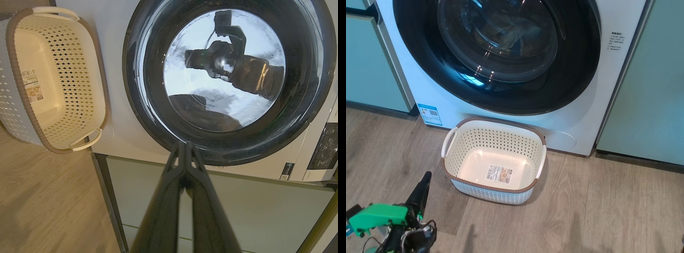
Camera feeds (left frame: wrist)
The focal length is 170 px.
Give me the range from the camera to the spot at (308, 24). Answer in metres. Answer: 0.308
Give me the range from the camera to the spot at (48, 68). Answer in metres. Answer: 0.501
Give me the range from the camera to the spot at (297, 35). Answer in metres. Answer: 0.326
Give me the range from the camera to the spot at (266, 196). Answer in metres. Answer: 0.515
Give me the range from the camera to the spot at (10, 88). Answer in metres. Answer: 0.321
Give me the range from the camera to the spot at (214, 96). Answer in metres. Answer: 0.452
